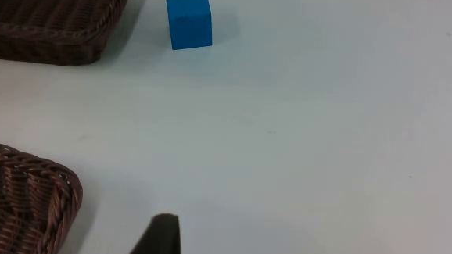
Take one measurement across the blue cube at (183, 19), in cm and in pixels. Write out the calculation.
Real span ≈ 4.8 cm
Opposite edges: (169, 21), (210, 16)
Span in pixels = √((210 - 169)² + (21 - 16)²) = 41 px
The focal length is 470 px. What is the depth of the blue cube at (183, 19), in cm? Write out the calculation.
Depth = focal length × real span / span in pixels = 470 × 4.8 / 41 = 55.0 cm
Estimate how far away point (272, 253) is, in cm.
40.8
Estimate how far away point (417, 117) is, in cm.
49.7
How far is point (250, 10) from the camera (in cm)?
62.5
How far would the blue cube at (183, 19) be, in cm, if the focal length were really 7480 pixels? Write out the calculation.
Depth = focal length × real span / span in pixels = 7480 × 4.8 / 41 = 875.7 cm
